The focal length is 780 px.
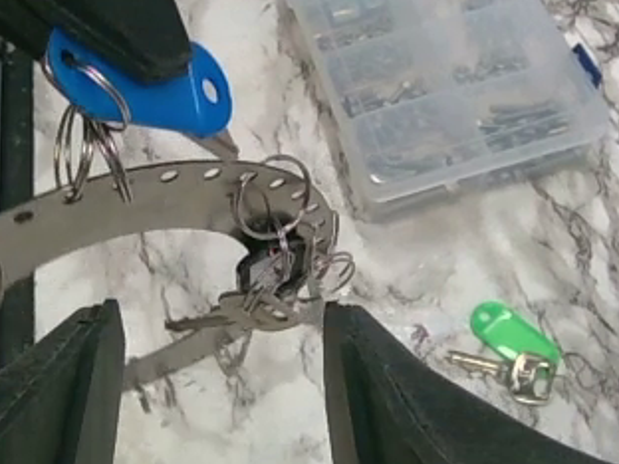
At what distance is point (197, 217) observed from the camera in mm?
179

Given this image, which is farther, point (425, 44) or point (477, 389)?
point (425, 44)

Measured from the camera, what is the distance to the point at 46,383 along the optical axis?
3.91 inches

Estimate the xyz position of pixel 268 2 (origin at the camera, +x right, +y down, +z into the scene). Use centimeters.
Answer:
(-2.9, -15.9, 53.6)

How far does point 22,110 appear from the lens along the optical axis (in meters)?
0.515

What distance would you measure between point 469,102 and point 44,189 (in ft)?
0.859

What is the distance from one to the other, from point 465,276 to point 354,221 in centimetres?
6.9

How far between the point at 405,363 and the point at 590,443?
30.9cm

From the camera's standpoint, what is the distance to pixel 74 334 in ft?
0.401

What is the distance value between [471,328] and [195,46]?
284 millimetres

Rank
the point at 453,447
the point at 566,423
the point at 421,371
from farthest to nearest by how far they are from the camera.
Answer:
the point at 566,423
the point at 421,371
the point at 453,447

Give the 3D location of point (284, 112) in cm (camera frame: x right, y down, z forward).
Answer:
(-1.6, -7.6, 49.1)

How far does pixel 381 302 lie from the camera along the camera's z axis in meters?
0.424

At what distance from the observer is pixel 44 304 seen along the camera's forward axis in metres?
0.440

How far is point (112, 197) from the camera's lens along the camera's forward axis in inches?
6.66

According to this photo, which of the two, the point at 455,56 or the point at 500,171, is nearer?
the point at 500,171

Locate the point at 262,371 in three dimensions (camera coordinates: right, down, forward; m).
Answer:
(-0.025, 0.073, 0.410)

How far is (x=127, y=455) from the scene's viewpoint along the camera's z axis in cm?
39.4

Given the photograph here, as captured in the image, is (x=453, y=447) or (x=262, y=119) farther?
(x=262, y=119)

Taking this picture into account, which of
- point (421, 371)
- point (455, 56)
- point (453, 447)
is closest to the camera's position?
point (453, 447)

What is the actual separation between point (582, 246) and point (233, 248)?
0.628 feet

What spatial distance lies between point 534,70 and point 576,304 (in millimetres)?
133

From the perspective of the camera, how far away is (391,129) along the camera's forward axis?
426mm
